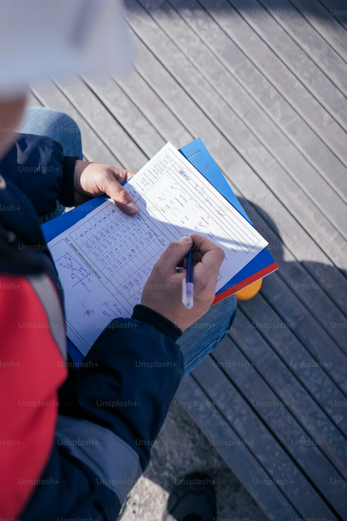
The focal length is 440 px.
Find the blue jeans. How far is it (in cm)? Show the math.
Location: (216, 313)
Edge pixels: (33, 107), (216, 346)
Span in the image = sqrt((216 - 33)**2 + (346 - 107)**2) = 301 px
Real span ~ 54.2 cm
Depth = focal length * real span / span in the image = 440 * 54.2 / 301 = 79.2 cm
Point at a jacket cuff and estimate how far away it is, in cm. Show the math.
Location: (67, 181)
Edge pixels: (65, 206), (69, 156)
Span in the image = sqrt((69 - 65)**2 + (206 - 156)**2) = 50 px
Real span ~ 8.5 cm
Depth = focal length * real span / span in the image = 440 * 8.5 / 50 = 74.8 cm
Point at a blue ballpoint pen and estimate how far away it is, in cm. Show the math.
Location: (188, 282)
Edge pixels: (188, 308), (192, 246)
Span in the image = sqrt((192 - 188)**2 + (308 - 246)**2) = 62 px
Real span ~ 8.4 cm
Depth = focal length * real span / span in the image = 440 * 8.4 / 62 = 59.6 cm
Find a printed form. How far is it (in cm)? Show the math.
Location: (140, 242)
Edge pixels: (65, 296), (218, 192)
Span in the image = sqrt((218 - 65)**2 + (296 - 192)**2) = 185 px
Real span ~ 29.4 cm
Depth = focal length * real span / span in the image = 440 * 29.4 / 185 = 69.9 cm
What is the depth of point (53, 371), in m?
0.490
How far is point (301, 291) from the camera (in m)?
1.013
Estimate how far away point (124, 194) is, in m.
0.687
